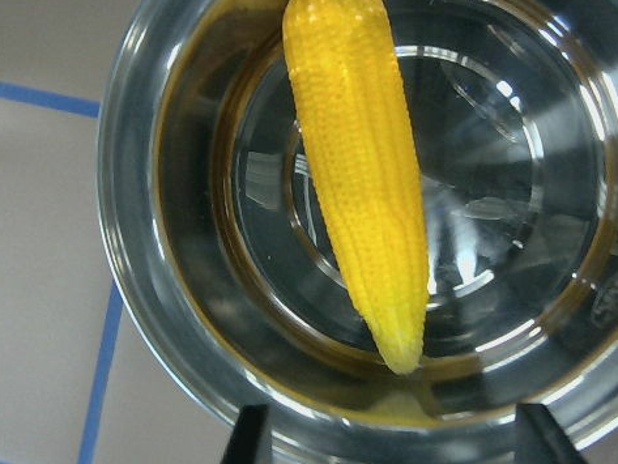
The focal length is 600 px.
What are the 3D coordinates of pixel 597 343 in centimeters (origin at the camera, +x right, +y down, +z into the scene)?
(11.3, 4.3, 23.1)

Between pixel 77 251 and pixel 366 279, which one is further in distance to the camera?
pixel 77 251

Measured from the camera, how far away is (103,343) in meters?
0.382

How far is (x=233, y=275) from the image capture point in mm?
291

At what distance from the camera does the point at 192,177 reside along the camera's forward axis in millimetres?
278

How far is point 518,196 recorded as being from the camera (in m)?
0.301

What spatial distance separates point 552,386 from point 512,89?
144 millimetres

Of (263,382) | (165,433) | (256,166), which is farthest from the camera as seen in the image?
(165,433)

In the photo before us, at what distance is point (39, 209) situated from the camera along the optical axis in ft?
1.266

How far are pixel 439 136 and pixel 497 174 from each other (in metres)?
0.035

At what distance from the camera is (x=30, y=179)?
386 mm

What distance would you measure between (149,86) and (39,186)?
180 millimetres

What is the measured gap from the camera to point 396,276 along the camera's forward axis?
0.255m

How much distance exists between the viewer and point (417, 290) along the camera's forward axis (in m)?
0.259

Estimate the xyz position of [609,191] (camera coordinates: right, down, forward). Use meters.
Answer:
(0.136, -0.018, 0.265)

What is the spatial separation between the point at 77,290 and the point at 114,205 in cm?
16.0

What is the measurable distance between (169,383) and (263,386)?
0.153m

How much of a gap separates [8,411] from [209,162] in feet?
0.760

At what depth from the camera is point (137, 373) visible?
37.9cm

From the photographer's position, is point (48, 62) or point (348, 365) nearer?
point (348, 365)

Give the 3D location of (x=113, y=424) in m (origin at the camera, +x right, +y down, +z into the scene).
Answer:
(-0.120, 0.118, 0.384)

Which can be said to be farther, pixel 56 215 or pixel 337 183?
pixel 56 215

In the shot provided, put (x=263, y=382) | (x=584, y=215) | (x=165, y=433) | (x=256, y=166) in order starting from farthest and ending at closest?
(x=165, y=433) > (x=256, y=166) > (x=584, y=215) > (x=263, y=382)
